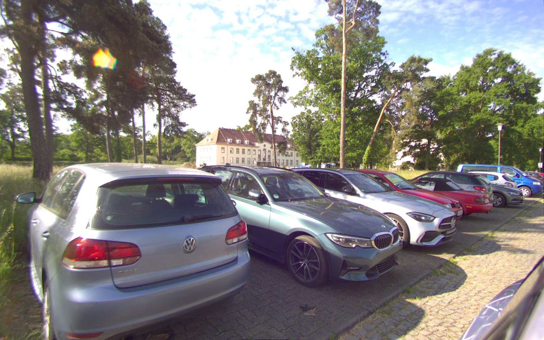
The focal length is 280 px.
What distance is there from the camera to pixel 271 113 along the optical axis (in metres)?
60.3

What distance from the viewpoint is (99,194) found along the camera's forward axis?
2.13 meters

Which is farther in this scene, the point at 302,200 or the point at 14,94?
the point at 14,94

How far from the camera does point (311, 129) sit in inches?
3062

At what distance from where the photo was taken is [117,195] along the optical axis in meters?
2.22

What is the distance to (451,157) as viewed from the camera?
6704 centimetres

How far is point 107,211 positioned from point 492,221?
398 inches

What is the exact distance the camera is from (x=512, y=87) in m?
55.0

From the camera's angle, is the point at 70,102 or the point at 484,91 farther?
the point at 484,91

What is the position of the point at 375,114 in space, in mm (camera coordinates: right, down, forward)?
(20023, -9339, 52529)

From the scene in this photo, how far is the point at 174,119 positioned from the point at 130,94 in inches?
1654

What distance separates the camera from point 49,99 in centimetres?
861

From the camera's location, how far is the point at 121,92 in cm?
734

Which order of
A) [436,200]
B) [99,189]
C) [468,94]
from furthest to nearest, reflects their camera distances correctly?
[468,94]
[436,200]
[99,189]

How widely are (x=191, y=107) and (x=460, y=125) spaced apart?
57.7 metres

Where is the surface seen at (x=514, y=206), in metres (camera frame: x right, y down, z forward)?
(10.71, 1.66, 12.27)

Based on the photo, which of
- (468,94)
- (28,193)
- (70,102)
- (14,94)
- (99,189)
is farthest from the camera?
(468,94)

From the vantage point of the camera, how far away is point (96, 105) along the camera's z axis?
7.02 m

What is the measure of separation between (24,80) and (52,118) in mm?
1649

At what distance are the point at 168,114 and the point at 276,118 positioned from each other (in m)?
23.1

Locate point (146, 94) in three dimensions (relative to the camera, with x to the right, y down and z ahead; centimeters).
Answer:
(-341, -194, 787)

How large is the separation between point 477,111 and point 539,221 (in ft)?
242

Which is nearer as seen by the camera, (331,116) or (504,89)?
(331,116)
